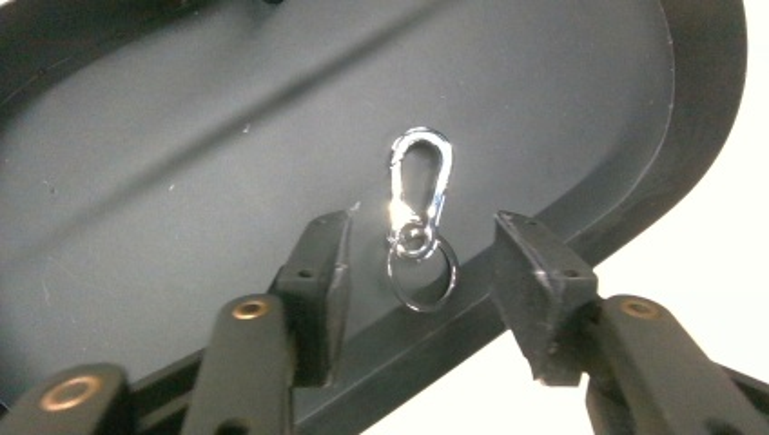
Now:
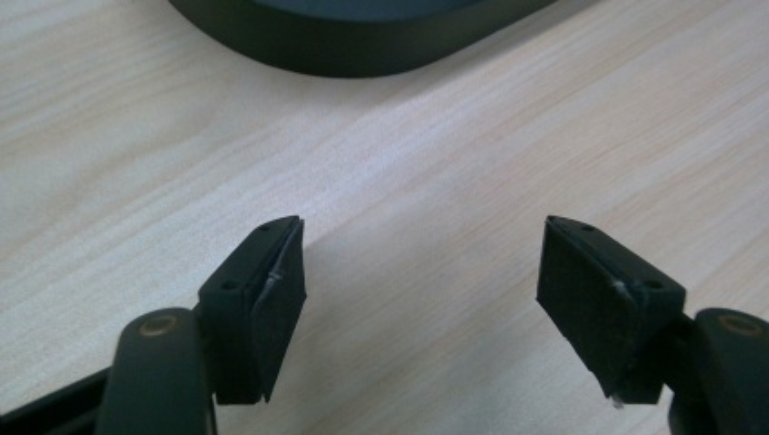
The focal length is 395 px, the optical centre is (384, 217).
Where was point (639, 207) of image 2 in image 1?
out of view
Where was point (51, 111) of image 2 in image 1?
out of view
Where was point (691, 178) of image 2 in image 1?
out of view
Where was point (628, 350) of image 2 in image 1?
on the gripper
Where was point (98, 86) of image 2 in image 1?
out of view
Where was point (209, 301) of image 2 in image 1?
on the gripper
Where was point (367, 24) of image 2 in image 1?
out of view
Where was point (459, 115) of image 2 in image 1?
out of view
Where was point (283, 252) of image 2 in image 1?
on the gripper
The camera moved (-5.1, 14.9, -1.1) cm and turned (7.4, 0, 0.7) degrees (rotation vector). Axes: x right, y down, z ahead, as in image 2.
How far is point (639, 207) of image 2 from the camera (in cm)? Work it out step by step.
In image 1: out of view, so can't triangulate
Depth ≈ 14.4 cm
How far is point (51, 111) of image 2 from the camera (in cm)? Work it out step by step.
In image 1: out of view, so can't triangulate
Depth ≈ 11.7 cm
